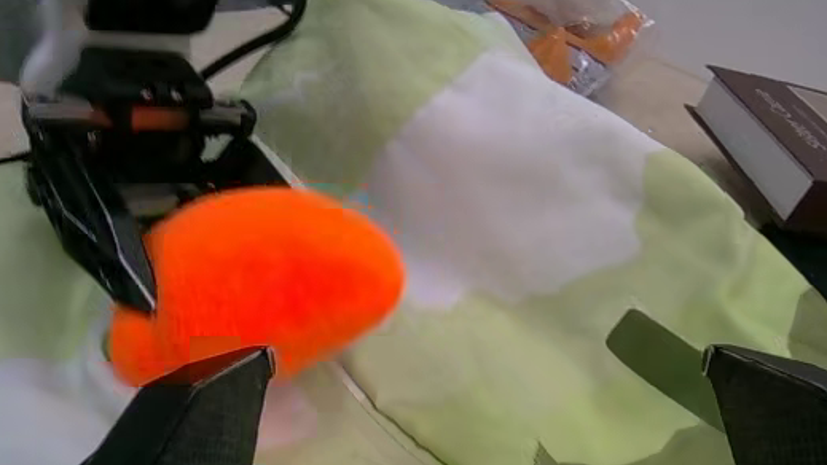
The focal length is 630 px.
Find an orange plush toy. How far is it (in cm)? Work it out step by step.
Position in the image: (287, 271)
Endpoints: (159, 288), (404, 277)
Size in pixels = sqrt((404 - 159)^2 + (288 - 277)^2) = 245 px
Physical size: about 7.0 cm
Distance = focal length * physical size / size in pixels = 630 * 7.0 / 245 = 18.0 cm
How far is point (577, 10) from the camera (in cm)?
63.8
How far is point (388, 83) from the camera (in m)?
0.270
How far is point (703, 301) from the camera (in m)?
0.272
